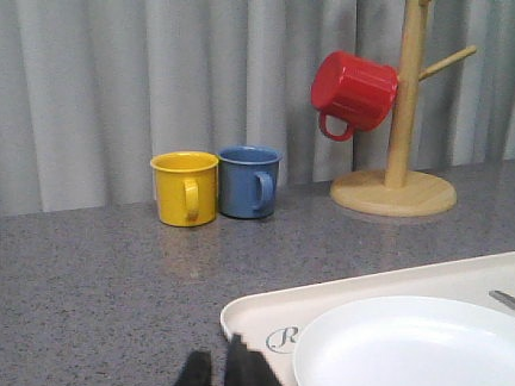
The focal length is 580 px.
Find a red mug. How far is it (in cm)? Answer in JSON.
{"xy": [353, 89], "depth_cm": 62.1}
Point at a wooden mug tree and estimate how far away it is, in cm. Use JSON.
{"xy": [396, 191], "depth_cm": 71.0}
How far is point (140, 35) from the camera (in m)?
0.658
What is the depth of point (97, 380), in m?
0.394
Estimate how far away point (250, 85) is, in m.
0.709
